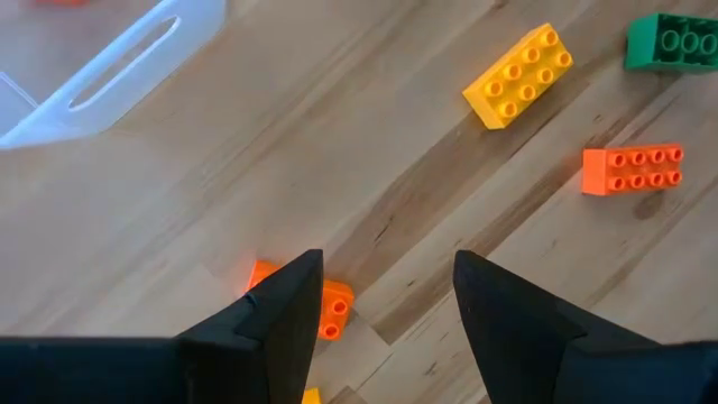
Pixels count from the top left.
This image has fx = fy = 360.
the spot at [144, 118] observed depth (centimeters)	20.3
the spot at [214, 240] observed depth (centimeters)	21.8
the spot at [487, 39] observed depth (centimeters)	23.4
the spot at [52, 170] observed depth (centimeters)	19.8
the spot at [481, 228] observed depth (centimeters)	25.2
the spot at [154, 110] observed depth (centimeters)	20.4
